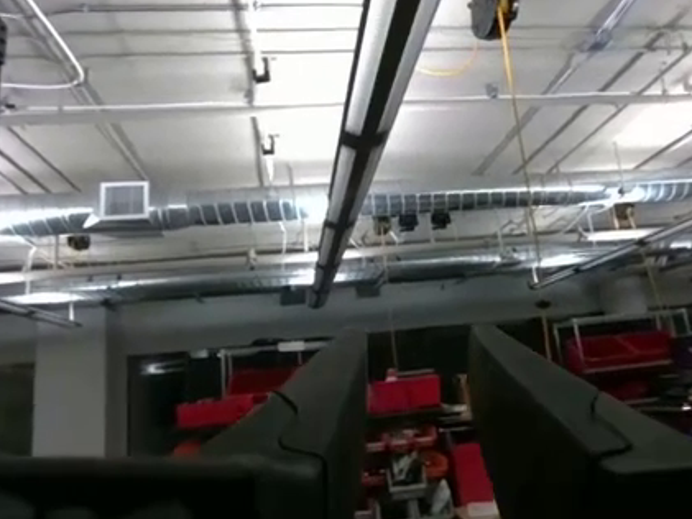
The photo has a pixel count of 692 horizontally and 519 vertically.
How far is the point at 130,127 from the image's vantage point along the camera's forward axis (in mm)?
3529

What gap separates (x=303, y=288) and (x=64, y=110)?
3008 millimetres

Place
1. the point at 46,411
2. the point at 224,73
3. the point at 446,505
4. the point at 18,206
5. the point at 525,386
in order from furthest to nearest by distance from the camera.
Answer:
the point at 46,411 → the point at 18,206 → the point at 224,73 → the point at 446,505 → the point at 525,386

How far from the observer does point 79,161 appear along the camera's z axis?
386.8cm

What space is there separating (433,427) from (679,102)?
9.651 ft

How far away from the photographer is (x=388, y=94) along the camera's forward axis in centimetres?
188.5

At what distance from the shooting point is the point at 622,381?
186.48 inches

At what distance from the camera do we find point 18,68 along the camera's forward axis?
9.438 ft

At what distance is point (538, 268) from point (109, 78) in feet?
14.07

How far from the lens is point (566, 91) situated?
3.50m

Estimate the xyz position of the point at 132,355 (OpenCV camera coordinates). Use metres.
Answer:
(-2.152, 0.970, 5.426)

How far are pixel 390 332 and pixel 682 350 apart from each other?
2.63 meters

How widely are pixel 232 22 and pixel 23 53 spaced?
1.11m

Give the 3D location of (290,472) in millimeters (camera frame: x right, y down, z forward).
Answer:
(-5, 18, 45)

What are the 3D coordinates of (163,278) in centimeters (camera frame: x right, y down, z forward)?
(-177.1, 18.4, 522.8)

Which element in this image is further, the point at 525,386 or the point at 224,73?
the point at 224,73

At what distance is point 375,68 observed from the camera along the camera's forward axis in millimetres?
1744

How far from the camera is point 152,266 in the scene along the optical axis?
17.225 feet

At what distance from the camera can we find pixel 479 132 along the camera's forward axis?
12.774 feet

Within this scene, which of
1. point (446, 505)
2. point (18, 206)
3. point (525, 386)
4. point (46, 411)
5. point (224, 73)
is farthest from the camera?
point (46, 411)

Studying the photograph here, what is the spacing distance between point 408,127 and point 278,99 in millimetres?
968

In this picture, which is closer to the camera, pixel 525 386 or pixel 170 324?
pixel 525 386

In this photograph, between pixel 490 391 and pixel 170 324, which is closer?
pixel 490 391
